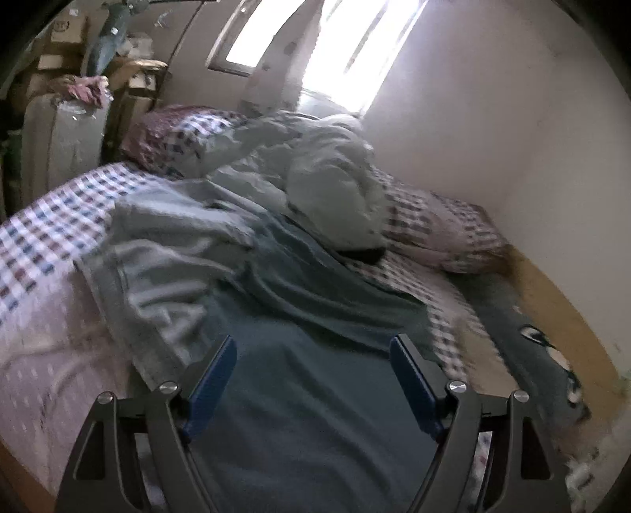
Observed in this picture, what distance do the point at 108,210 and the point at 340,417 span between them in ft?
2.003

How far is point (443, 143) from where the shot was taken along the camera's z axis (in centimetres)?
109.6

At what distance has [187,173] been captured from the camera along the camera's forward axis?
2.192ft

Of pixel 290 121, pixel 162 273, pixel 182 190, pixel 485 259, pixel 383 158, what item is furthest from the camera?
pixel 383 158

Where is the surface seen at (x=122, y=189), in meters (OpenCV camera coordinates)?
(-0.515, -0.228, 0.486)

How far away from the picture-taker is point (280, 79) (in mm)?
903

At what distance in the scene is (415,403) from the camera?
0.075 meters

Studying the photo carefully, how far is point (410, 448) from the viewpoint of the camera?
0.881 ft

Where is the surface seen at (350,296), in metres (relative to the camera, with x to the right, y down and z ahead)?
(0.081, 0.047, 0.490)

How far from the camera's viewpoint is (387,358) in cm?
42.9

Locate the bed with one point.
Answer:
[51,220]

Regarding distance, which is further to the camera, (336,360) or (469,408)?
(336,360)

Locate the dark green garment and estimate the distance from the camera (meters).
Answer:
(315, 308), 0.407 meters

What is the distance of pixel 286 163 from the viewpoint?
2.096 ft

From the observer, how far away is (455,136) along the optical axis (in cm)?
106.6

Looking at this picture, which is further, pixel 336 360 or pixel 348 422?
pixel 336 360

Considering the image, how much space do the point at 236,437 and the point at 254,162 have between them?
0.643m

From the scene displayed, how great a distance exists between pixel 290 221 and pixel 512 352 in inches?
36.22
